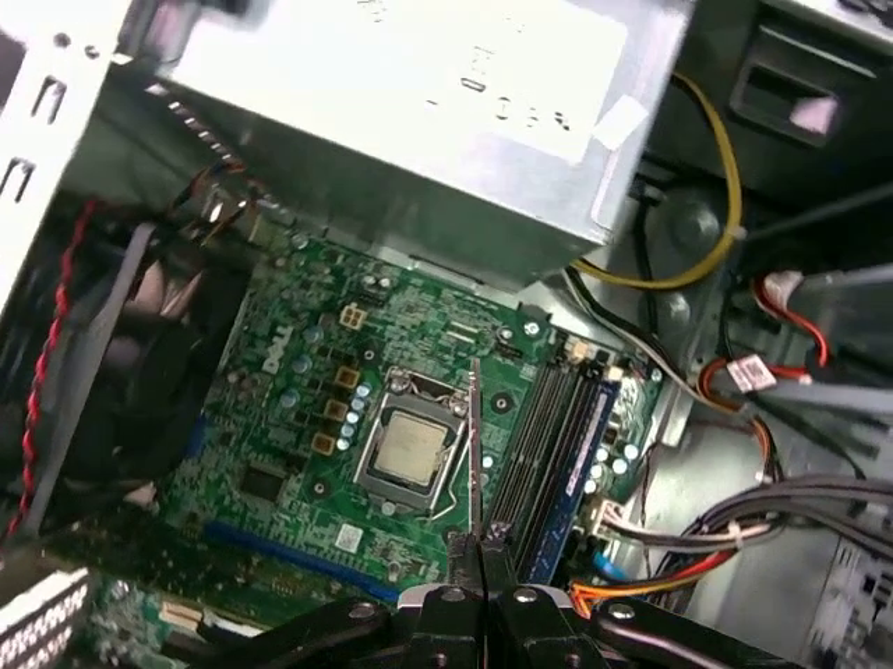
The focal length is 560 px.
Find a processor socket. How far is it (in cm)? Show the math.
Position in the image: (416, 439)
Opposite edges: (396, 504), (436, 381)
Size in the image = √((436 − 396)² + (504 − 381)²) = 129 px
Physical size ≈ 6.8 cm
Distance = focal length × physical size / size in the image = 560 × 6.8 / 129 = 29.5 cm
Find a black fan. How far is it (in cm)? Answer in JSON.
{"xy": [156, 298], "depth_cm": 19.0}
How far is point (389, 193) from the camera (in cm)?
18.7
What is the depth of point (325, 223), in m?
0.296
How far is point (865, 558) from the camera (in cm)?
31.7
